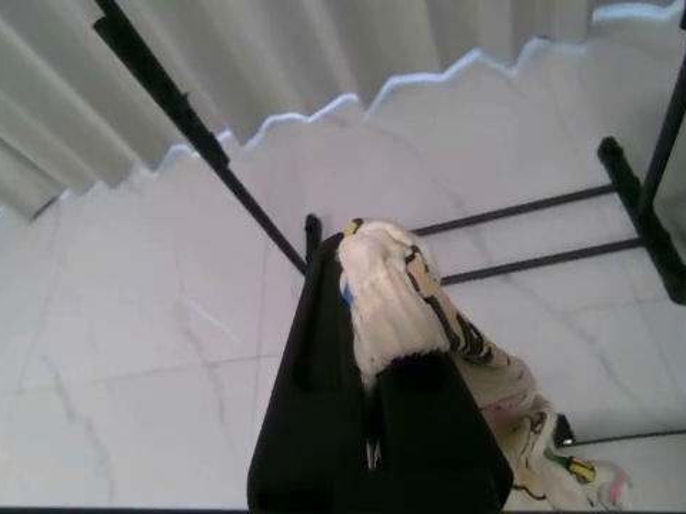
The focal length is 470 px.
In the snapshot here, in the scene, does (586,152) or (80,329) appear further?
(80,329)

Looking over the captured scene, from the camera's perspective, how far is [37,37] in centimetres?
118.5

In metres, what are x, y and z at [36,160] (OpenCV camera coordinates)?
(-1.057, -0.333, 1.510)

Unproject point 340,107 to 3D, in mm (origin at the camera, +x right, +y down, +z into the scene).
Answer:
(-8, -465, 1444)

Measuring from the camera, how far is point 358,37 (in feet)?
4.126

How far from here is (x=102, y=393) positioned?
116.5 centimetres

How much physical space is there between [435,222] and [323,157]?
0.416 meters

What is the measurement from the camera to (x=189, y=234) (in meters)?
1.369

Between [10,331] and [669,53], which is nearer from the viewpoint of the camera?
[669,53]

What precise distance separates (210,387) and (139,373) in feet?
0.754

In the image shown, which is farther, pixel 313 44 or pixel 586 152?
pixel 313 44

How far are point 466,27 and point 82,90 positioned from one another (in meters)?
1.121

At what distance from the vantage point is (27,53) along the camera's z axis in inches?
47.48

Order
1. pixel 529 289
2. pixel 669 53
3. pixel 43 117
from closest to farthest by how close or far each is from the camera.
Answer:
1. pixel 529 289
2. pixel 669 53
3. pixel 43 117

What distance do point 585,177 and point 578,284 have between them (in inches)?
10.63

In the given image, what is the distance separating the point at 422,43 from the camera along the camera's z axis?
1.286m

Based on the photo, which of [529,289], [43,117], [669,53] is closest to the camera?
[529,289]

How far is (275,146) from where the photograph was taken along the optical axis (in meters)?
1.453

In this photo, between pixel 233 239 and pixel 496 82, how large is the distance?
33.50 inches

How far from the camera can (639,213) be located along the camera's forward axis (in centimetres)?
94.1

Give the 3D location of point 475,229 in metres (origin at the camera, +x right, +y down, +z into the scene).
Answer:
(0.303, -0.063, 1.087)

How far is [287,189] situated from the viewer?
4.410 feet

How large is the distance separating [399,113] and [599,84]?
0.502 metres
